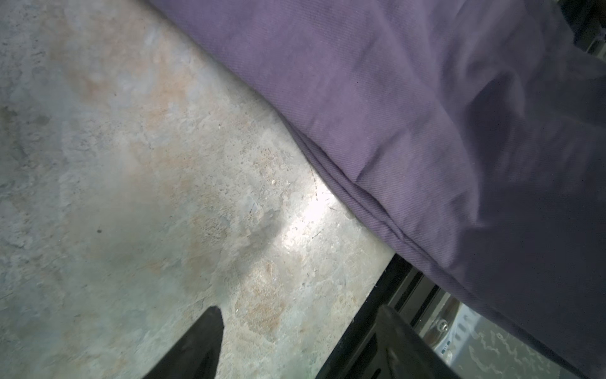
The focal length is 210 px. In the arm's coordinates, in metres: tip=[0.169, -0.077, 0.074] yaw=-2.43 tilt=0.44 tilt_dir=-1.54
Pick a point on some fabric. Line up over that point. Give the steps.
Fabric: pixel (440, 103)
Going straight down, the gripper lands at: (274, 251)
Error right in the picture ≈ 0.131 m
Error up in the picture ≈ 0.104 m
Picture right, in the arm's axes = (cos(yaw), sin(yaw)) = (cos(-2.43), sin(-2.43)) = (-0.757, -0.653)
Picture up, in the arm's axes = (-sin(yaw), cos(yaw)) = (0.653, -0.757)
Move = error right · picture right + error up · picture up = 0.131 · (-0.757, -0.653) + 0.104 · (0.653, -0.757) = (-0.031, -0.164) m
Goal = tip + move = (0.169, -0.077) + (-0.031, -0.164) = (0.138, -0.241) m
Length of the move = √((-0.031)² + (-0.164)²) = 0.167 m
Lined up before moving (within 0.02 m)? 0.167 ≥ 0.02, so no
